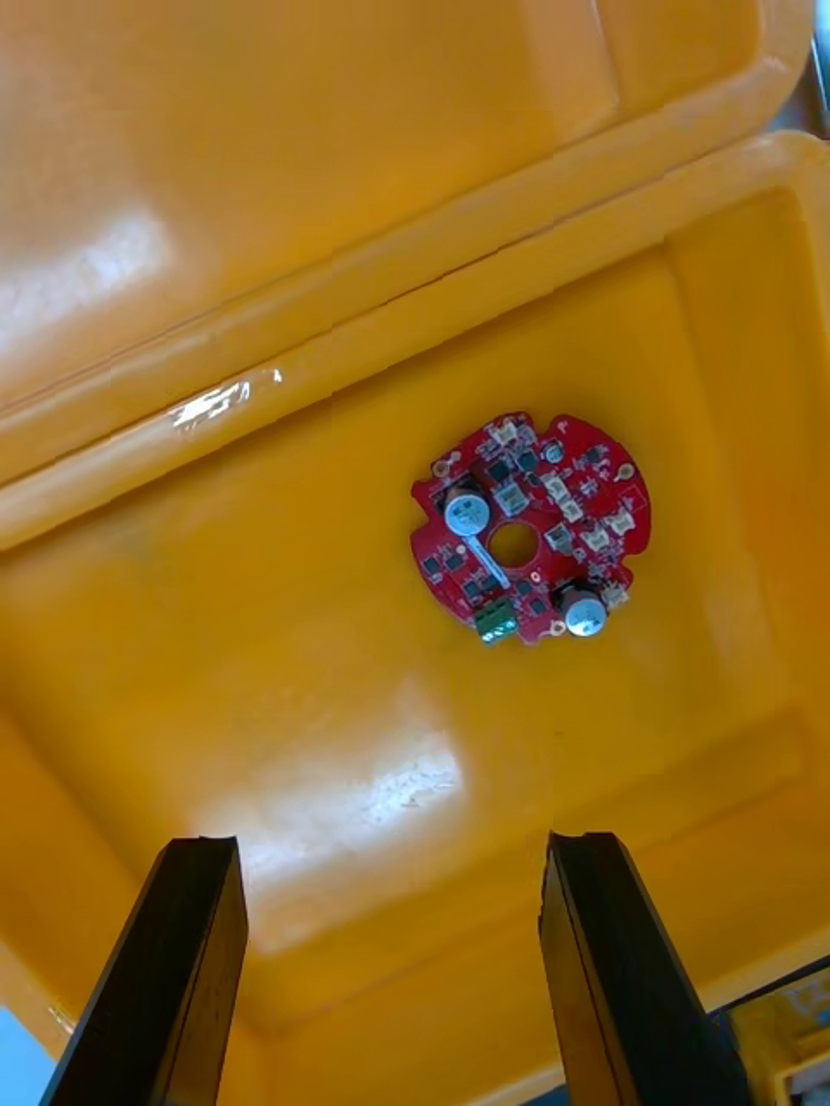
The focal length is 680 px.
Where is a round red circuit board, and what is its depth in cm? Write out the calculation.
Location: (552, 503)
Edge pixels: (415, 528), (651, 528)
Span in the image = 651 - 415 = 236 px
True span: about 9.0 cm
Distance = focal length * true span / span in the image = 680 * 9.0 / 236 = 25.9 cm
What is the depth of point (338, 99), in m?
0.216
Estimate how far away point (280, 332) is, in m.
0.174
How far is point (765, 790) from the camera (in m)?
0.326
